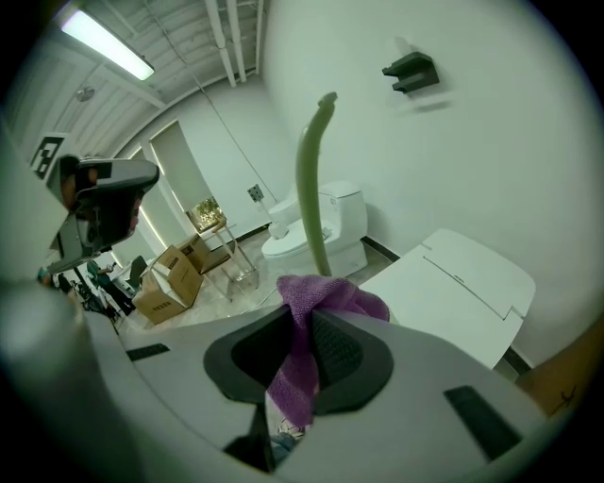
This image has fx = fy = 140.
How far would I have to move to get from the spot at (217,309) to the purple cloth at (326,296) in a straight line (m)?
I get 1.589 meters.
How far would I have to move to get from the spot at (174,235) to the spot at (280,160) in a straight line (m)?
I get 2.512 meters.
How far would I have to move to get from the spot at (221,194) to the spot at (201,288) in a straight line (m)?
I get 1.552 meters.
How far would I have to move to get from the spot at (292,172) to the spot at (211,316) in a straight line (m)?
I get 2.343 meters.
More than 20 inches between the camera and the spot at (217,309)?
Yes
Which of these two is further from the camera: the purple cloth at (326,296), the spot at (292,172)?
The spot at (292,172) sits farther back.
